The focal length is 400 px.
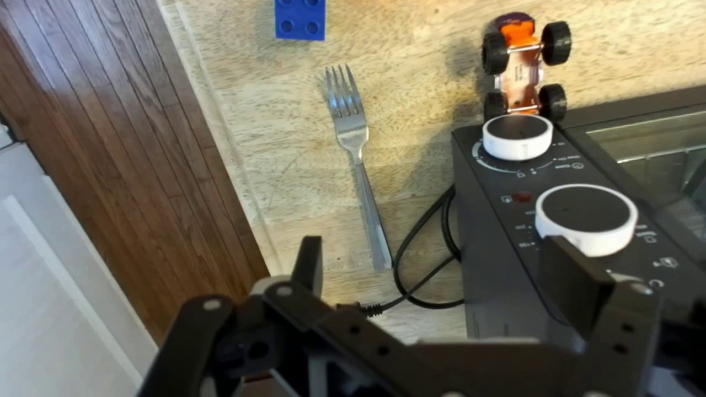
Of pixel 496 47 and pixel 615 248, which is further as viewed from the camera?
pixel 496 47

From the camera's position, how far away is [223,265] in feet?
5.07

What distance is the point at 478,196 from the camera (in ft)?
0.86

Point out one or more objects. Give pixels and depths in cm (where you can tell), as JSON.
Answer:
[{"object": "small orange toy car", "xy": [518, 72], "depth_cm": 29.5}, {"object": "black cord", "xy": [408, 275]}, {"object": "fork", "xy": [358, 149], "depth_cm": 33.9}]

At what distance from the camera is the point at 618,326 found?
0.302ft

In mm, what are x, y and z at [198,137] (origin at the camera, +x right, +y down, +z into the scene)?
(-508, -206, 1309)

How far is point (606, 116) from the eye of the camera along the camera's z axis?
290mm

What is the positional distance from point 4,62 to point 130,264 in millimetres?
757

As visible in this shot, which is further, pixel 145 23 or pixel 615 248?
pixel 145 23

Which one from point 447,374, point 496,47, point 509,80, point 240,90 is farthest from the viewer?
point 240,90

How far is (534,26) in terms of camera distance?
0.28 meters

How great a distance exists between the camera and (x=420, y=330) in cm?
44.6

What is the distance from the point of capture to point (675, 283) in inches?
6.80

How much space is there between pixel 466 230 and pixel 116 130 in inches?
51.88

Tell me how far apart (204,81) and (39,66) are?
4.085 ft

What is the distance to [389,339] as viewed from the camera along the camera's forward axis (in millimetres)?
89

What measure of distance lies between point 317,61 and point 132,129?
120.5 cm

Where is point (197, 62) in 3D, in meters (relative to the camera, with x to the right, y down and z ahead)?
(-0.121, -0.106, 0.310)
